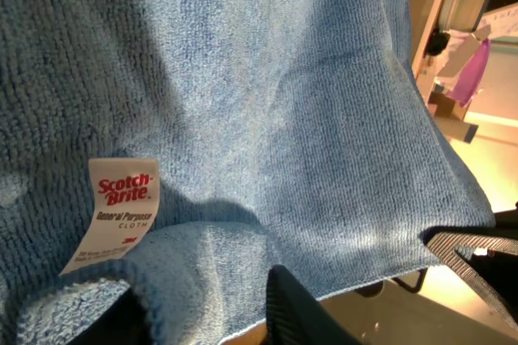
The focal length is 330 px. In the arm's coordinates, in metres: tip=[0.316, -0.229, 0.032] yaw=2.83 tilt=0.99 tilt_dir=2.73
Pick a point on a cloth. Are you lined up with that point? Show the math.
Cloth: at (238, 82)
Going straight down, the gripper lands at: (152, 248)
Error right in the image ≈ 0.073 m
Error up in the image ≈ 0.035 m
Image right, in the arm's axes = (cos(yaw), sin(yaw)) = (cos(2.83), sin(2.83)) = (-0.952, 0.307)
Image up, in the arm's axes = (-sin(yaw), cos(yaw)) = (-0.307, -0.952)
Move = error right · image right + error up · image up = 0.073 · (-0.952, 0.307) + 0.035 · (-0.307, -0.952) = (-0.080, -0.011) m
Target = tip + move = (0.316, -0.229) + (-0.080, -0.011) = (0.236, -0.240) m
Length of the move = √((-0.080)² + (-0.011)²) = 0.081 m
Lined up (within 0.02 m)? 0.081 ≥ 0.02, so no
